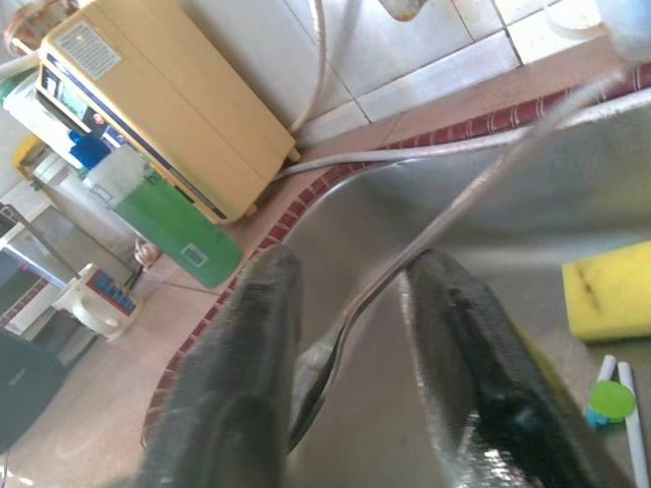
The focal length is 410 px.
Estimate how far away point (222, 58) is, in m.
0.505
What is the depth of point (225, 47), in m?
0.524
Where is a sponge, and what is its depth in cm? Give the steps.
Position in the image: (606, 285)
Edges: (606, 253), (614, 339)
Size in pixels = √((614 − 606)² + (339 − 253)²) = 86 px
Actual size ≈ 6.6 cm
Distance = focal length × actual size ÷ size in pixels = 410 × 6.6 ÷ 86 = 31.5 cm
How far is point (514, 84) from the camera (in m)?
0.329
